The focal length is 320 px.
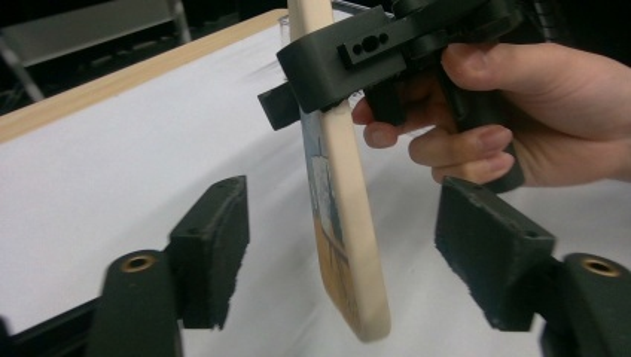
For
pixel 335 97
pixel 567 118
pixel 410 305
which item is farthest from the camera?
pixel 410 305

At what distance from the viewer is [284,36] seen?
386 millimetres

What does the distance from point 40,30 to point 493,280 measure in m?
1.679

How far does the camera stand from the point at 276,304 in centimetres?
21.1

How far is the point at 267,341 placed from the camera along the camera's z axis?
0.638 ft

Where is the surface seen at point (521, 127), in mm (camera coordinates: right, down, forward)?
(115, -29, 180)

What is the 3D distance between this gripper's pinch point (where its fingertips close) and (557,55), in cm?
12.1

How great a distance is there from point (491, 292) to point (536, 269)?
1.2 centimetres

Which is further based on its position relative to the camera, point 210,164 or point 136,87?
point 136,87

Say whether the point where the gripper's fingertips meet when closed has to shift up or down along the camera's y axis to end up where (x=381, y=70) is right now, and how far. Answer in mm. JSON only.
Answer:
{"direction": "up", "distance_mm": 44}

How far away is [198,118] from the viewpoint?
0.348 m

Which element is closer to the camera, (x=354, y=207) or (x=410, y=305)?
(x=354, y=207)

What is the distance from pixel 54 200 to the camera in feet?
0.873

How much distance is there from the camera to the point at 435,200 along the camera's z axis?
0.901ft

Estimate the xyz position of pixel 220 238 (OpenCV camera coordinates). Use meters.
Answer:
(-0.021, 0.013, 0.072)

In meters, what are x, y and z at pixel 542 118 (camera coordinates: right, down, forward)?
(0.117, -0.031, 0.165)

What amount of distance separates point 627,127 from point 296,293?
0.203 meters

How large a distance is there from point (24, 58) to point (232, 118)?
1.395m

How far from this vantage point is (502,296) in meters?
0.072

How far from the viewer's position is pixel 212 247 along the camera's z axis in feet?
0.220

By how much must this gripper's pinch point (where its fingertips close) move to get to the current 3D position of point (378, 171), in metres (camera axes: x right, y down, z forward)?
(0.048, -0.014, 0.183)

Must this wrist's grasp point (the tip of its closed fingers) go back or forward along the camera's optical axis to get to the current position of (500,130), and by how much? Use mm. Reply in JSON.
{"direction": "forward", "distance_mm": 47}

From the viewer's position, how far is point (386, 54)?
0.355 ft

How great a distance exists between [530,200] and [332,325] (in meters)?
0.204

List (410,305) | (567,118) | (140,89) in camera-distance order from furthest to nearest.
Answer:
(140,89) > (410,305) > (567,118)

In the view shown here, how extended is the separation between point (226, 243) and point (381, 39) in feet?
0.269

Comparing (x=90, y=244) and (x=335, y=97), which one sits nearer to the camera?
(x=335, y=97)
